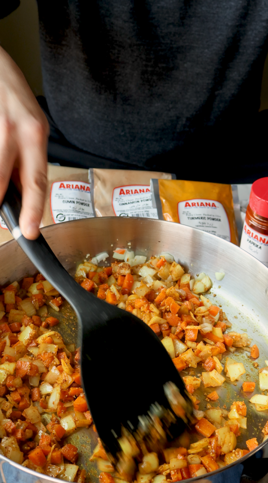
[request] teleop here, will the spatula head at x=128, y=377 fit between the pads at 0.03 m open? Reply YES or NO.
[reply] NO
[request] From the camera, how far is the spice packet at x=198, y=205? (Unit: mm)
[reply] 627 mm
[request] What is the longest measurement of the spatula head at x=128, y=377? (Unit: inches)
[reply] 4.9 in
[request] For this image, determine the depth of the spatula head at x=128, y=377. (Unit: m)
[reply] 0.439 m
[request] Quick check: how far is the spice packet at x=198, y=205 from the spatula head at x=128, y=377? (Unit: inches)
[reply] 9.9 in
